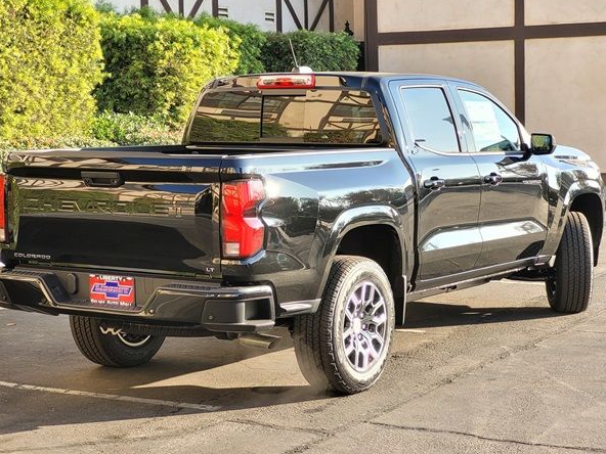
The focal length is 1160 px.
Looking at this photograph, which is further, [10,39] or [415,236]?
[10,39]

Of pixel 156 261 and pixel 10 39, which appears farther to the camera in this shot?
pixel 10 39

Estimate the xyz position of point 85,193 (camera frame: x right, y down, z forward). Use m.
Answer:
(-1.20, -0.18, 6.44)

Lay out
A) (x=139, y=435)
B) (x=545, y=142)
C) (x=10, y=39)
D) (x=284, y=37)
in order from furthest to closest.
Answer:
(x=284, y=37) > (x=10, y=39) > (x=545, y=142) > (x=139, y=435)

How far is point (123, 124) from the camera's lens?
16863 millimetres

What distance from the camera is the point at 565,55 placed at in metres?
22.0

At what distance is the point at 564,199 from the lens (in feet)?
29.7

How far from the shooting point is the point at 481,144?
8.34 meters

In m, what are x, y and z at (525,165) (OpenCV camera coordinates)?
(1.65, -0.46, 8.62)

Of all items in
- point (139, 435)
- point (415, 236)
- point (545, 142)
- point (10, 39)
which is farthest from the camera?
point (10, 39)

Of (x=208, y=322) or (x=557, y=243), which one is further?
(x=557, y=243)

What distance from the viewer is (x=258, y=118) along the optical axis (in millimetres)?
7924

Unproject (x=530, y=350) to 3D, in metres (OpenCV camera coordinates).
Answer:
(1.55, 0.84, 7.93)

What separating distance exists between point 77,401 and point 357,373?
1.64 metres

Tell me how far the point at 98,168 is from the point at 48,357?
2.15 metres

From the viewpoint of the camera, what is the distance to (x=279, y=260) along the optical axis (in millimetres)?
6205

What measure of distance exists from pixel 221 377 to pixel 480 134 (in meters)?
2.63

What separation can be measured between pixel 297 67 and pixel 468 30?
50.9 ft

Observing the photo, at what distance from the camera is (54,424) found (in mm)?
6250

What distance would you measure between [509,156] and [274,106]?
184 centimetres

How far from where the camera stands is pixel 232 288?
6.02 m

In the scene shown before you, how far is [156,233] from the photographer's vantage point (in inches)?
245

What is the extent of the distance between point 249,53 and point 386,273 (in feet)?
53.7
